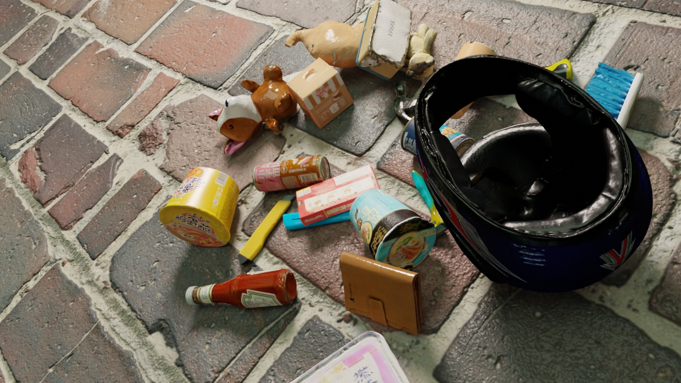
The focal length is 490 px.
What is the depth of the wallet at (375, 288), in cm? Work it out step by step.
Edge pixels: (343, 252), (417, 334)
Actual size ≈ 16.7 cm
Apparent size = sqrt((417 - 343)^2 + (334 - 252)^2) = 110 px
Distance from the camera = focal length * actual size / apparent size = 490 * 16.7 / 110 = 74.4 cm
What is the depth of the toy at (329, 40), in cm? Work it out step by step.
Edge pixels: (285, 41), (359, 44)
Actual size ≈ 16.2 cm
Apparent size = sqrt((359 - 285)^2 + (44 - 41)^2) = 74 px
Distance from the camera = focal length * actual size / apparent size = 490 * 16.2 / 74 = 107.3 cm
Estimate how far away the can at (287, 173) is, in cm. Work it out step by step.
Edge pixels: (253, 180), (330, 167)
Actual size ≈ 15.4 cm
Apparent size = sqrt((330 - 253)^2 + (180 - 167)^2) = 78 px
Distance from the camera = focal length * actual size / apparent size = 490 * 15.4 / 78 = 96.7 cm
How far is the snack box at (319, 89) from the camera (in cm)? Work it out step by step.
Edge pixels: (303, 68), (339, 114)
Actual size ≈ 12.1 cm
Apparent size = sqrt((339 - 303)^2 + (114 - 68)^2) = 58 px
Distance from the camera = focal length * actual size / apparent size = 490 * 12.1 / 58 = 102.2 cm
